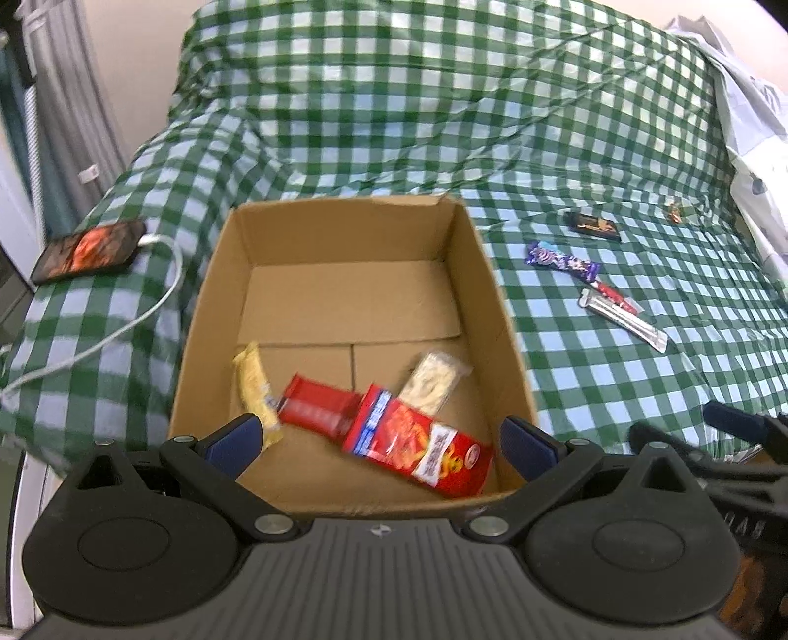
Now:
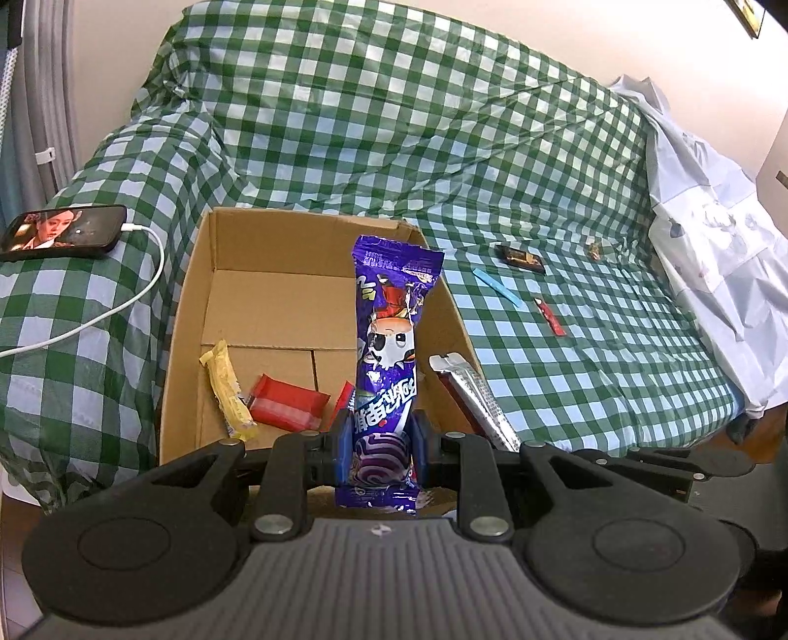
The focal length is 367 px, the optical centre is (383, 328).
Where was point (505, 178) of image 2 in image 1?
[569, 137]
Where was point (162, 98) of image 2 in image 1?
[194, 101]
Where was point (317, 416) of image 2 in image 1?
[349, 418]
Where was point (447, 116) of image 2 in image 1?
[493, 76]
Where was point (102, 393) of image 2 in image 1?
[125, 404]
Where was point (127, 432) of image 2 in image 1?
[154, 438]
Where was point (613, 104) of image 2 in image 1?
[672, 47]
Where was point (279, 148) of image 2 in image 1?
[320, 132]
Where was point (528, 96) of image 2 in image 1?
[578, 45]
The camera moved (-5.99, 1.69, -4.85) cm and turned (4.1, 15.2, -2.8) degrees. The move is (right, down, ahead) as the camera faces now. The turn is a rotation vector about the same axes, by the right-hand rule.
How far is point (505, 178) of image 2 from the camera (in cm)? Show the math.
Same point in image 1: (569, 137)
Lens distortion: too large to triangulate
Depth by eye ~ 78.9 cm
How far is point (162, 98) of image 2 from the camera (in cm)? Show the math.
Same point in image 1: (194, 101)
Lens distortion: too large to triangulate
Depth by eye ~ 54.6 cm
